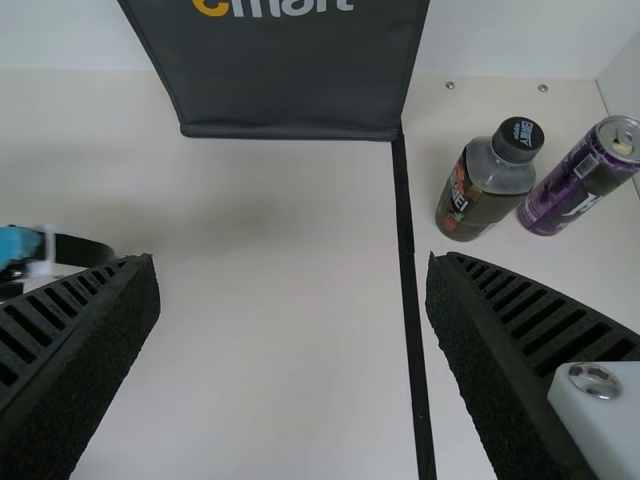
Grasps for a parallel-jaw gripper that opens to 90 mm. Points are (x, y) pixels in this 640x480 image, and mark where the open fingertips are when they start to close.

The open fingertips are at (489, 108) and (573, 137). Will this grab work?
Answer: No

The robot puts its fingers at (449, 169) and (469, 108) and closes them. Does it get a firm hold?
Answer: No

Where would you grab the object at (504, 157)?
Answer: [[462, 141], [542, 183]]

